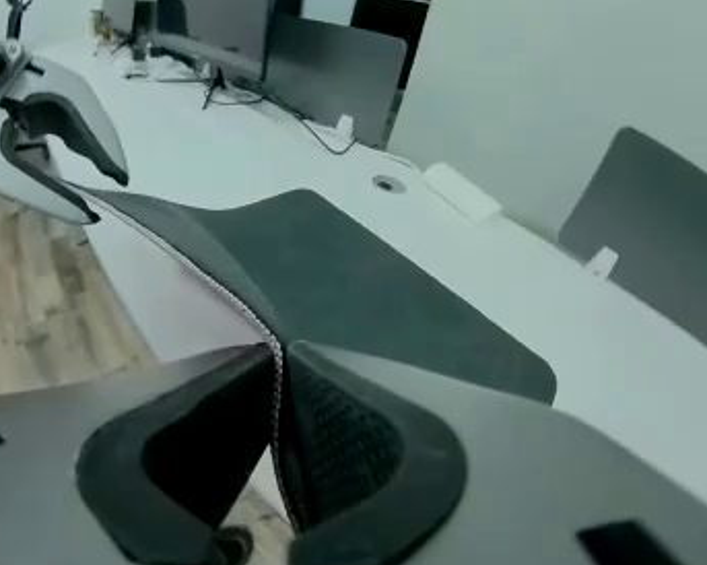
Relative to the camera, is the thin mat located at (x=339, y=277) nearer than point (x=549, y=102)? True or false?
True

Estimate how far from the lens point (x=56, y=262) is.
97 centimetres

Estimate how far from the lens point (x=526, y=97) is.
66 centimetres

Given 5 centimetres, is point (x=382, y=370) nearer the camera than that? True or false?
False

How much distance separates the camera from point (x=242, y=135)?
59 centimetres

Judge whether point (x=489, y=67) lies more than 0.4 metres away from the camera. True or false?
True

